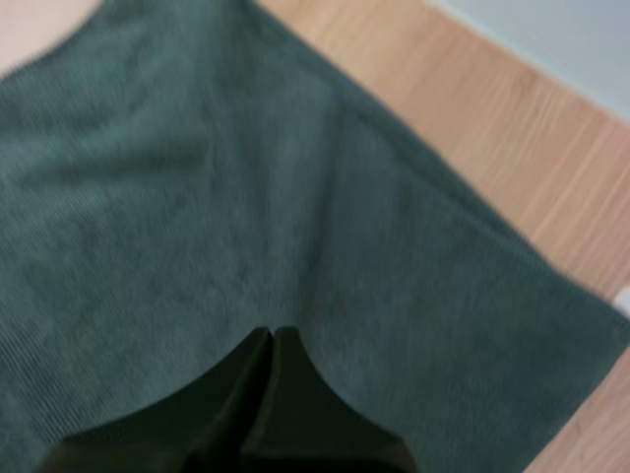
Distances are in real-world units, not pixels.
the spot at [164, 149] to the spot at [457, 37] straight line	18.9 cm
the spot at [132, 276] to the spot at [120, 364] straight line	5.0 cm
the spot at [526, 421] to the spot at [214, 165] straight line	22.1 cm
